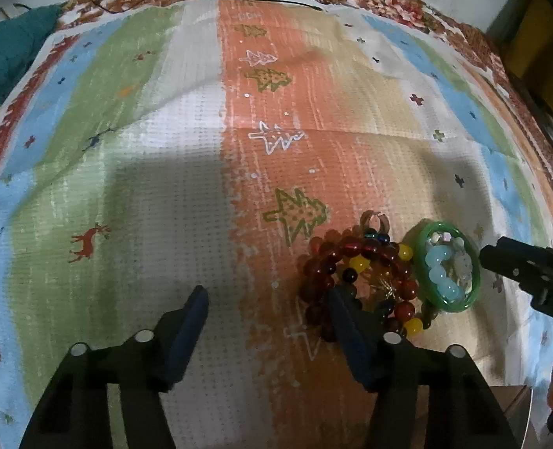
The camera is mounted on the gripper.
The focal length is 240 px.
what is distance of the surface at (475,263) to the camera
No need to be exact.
6 in.
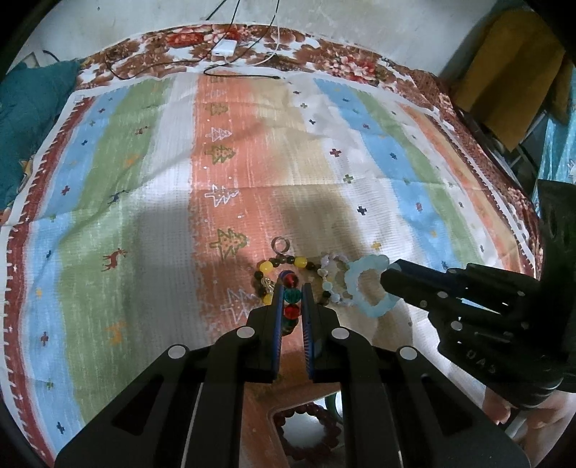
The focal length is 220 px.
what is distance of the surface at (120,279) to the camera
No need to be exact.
7 in.
